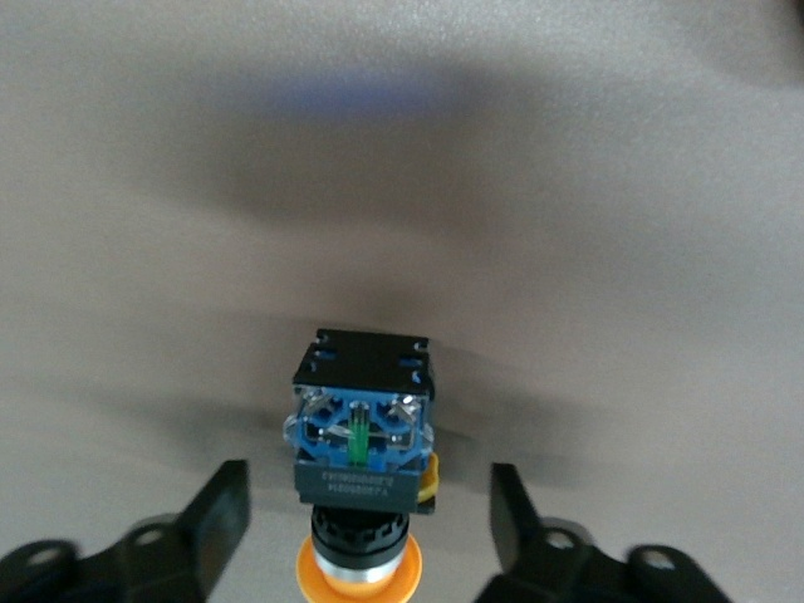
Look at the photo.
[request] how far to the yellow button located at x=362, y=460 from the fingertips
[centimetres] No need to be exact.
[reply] 5
